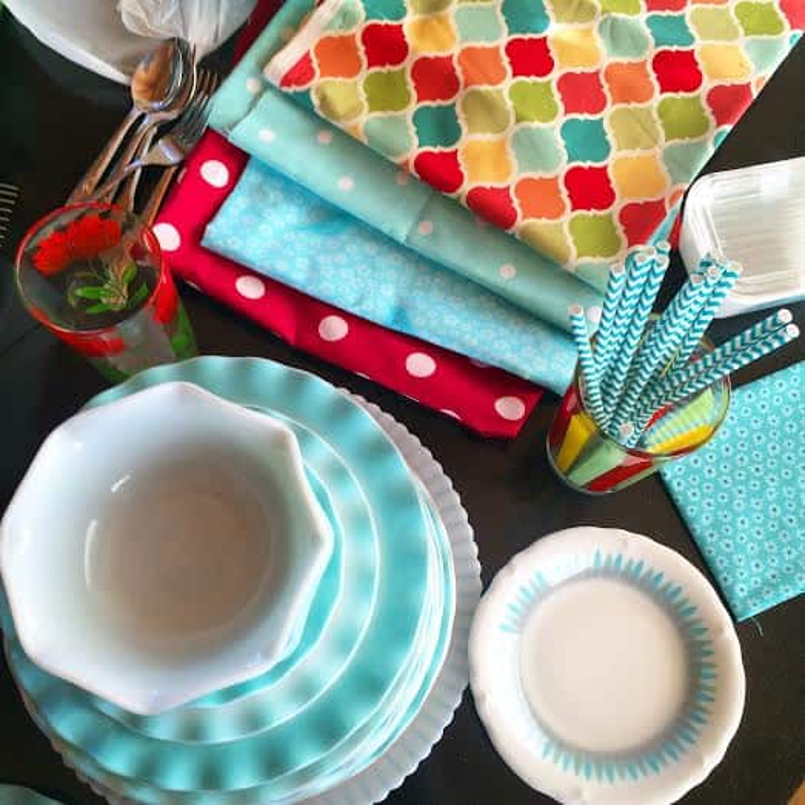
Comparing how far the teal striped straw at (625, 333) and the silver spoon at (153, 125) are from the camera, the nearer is the teal striped straw.
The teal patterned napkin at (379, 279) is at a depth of 76.1 centimetres.
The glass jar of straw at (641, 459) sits 68.9 centimetres from the camera.
